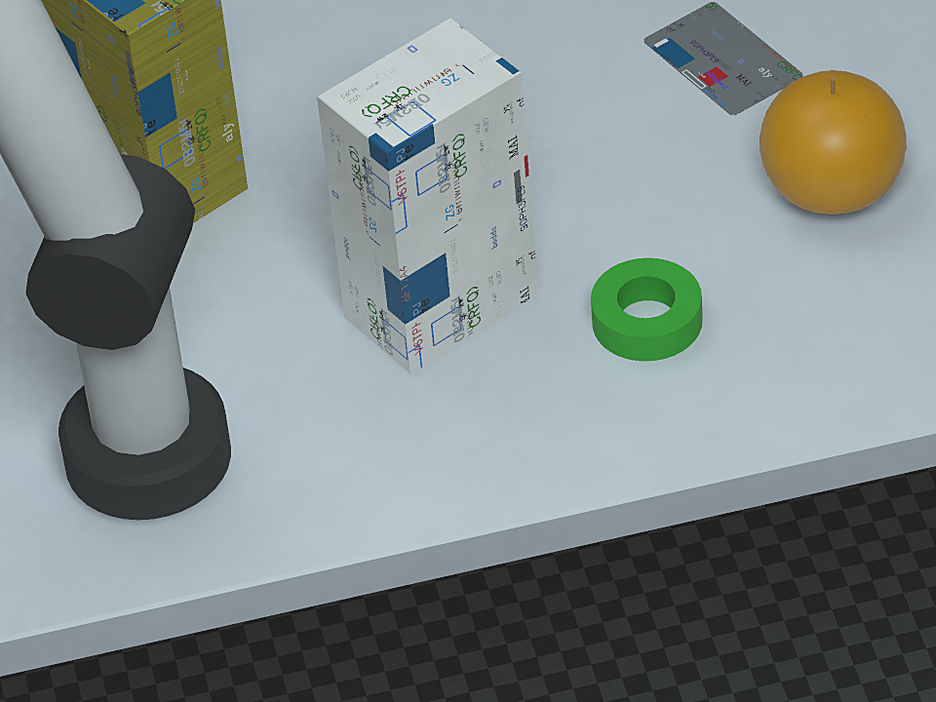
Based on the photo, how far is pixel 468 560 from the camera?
86.40 inches

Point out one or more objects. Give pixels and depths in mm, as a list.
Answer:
- box (430, 194): 2187 mm

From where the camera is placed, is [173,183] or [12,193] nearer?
[173,183]

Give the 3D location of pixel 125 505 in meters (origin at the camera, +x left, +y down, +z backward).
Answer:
(0.181, 0.082, -2.191)

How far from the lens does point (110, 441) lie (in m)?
2.188

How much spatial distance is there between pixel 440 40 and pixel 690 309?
8.10 inches

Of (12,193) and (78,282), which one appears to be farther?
(12,193)

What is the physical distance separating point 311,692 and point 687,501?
3.199 ft

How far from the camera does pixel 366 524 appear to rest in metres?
2.191

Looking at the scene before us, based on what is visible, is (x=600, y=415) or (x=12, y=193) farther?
(x=12, y=193)

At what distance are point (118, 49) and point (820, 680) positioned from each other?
105.2 centimetres

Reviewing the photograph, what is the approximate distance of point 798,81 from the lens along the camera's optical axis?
90.82 inches

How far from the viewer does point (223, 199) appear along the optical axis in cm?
236.4

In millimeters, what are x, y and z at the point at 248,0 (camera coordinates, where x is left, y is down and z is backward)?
(132, -211, -2488)

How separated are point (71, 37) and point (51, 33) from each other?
279mm

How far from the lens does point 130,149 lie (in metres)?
2.314

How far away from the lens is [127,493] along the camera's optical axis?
2184 millimetres

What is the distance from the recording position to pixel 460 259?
7.335ft
